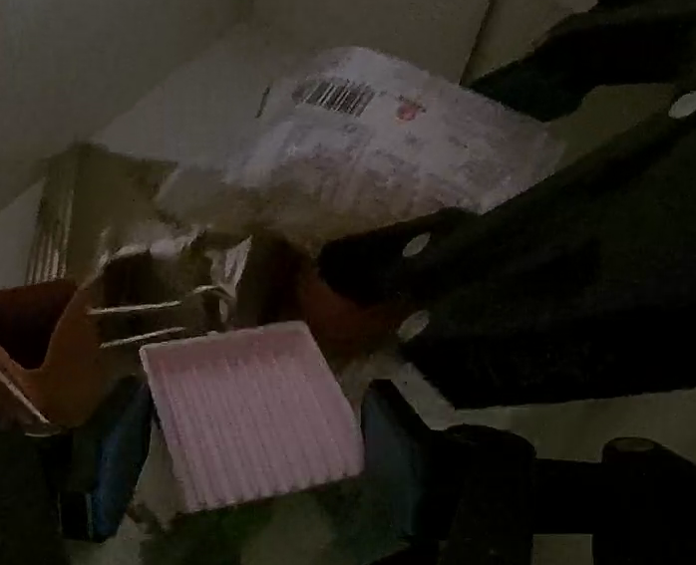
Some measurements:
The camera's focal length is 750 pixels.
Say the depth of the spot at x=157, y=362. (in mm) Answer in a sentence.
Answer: The estimated depth of the spot at x=157, y=362 from the camera is 158 mm.
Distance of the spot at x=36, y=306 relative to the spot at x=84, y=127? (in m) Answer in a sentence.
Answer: Going straight from the spot at x=84, y=127 to the spot at x=36, y=306 covers 0.124 m.
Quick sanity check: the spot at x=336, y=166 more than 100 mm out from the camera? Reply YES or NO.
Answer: YES
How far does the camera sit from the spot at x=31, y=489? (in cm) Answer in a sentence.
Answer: From the lens, the spot at x=31, y=489 is about 8.3 cm away.
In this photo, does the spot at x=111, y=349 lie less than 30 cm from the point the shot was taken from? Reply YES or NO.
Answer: YES
